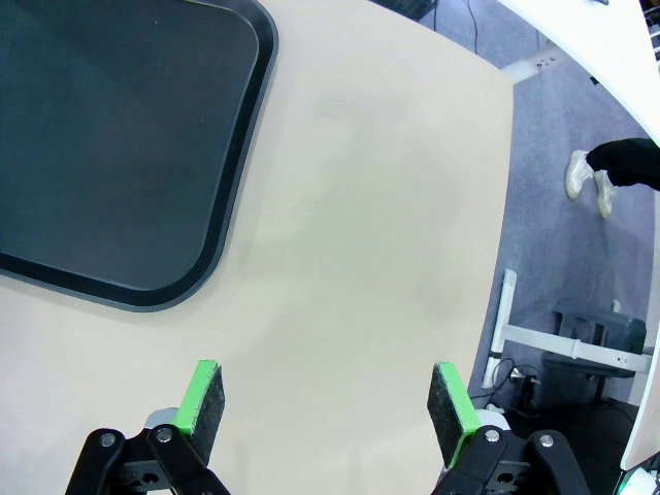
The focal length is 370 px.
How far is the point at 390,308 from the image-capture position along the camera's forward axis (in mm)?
308

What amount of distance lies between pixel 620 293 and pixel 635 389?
820 millimetres

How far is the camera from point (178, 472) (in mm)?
72

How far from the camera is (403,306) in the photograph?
12.28 inches

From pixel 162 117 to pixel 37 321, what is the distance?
186 millimetres

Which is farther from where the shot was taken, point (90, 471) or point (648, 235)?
point (648, 235)

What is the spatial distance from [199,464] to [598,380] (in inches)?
88.17

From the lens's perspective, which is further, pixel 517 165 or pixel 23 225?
pixel 517 165

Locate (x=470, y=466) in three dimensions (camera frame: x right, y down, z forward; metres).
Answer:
(0.035, 0.053, 0.078)

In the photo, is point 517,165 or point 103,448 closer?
point 103,448

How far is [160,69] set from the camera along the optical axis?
245 mm

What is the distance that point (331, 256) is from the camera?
292mm

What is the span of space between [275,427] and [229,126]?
24.0 cm

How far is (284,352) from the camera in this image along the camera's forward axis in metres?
0.281

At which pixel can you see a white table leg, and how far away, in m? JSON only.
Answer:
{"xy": [502, 310], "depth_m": 1.317}

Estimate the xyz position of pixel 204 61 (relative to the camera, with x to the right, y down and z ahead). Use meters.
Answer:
(-0.100, -0.154, 0.255)

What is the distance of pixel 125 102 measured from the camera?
23.8 cm

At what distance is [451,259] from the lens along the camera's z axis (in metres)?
0.327
